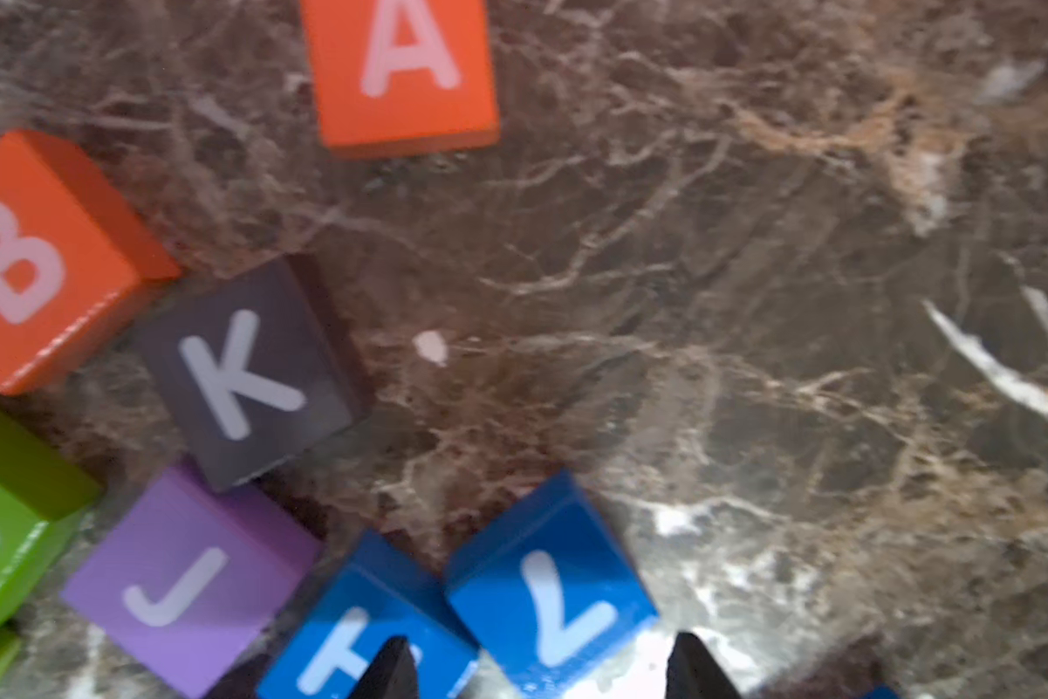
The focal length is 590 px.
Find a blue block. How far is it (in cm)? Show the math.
Position in the image: (550, 600)
Edges: (482, 644), (615, 540)
Apparent size = √((615 - 482)² + (644 - 540)²) = 169 px
Physical size ≈ 3.0 cm
Depth = focal length × physical size / apparent size = 590 × 3.0 / 169 = 10.5 cm
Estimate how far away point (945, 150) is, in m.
0.12
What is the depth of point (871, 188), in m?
0.12
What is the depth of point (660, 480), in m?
0.12
